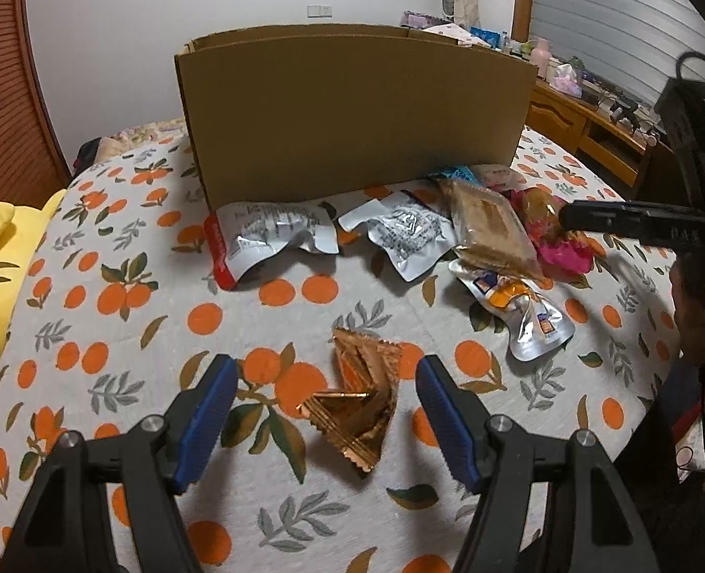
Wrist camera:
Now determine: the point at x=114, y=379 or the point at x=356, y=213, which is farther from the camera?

point at x=356, y=213

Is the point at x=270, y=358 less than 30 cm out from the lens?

yes

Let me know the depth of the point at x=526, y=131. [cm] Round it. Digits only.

41

